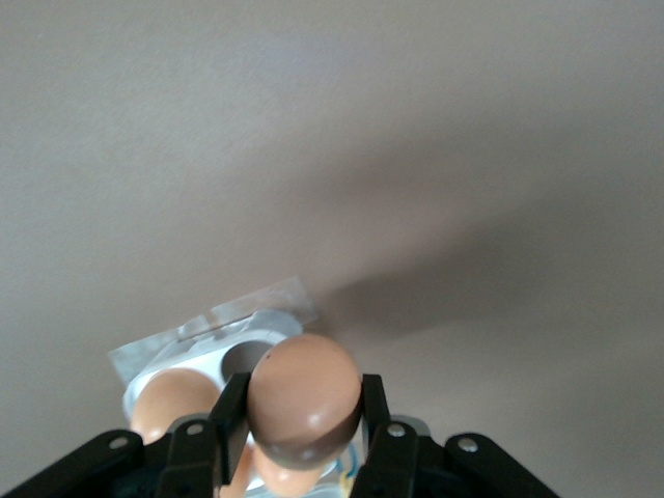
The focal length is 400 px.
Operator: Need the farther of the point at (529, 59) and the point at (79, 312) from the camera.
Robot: The point at (79, 312) is the farther one.
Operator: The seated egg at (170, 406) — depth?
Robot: The depth is 20.2 cm.
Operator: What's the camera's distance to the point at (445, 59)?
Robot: Roughly 20.6 cm.
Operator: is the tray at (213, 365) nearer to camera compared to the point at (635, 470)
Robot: yes
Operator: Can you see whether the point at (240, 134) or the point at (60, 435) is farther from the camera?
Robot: The more distant is the point at (60, 435).
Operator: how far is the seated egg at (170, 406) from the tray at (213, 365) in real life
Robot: Best guess: 2.8 cm.
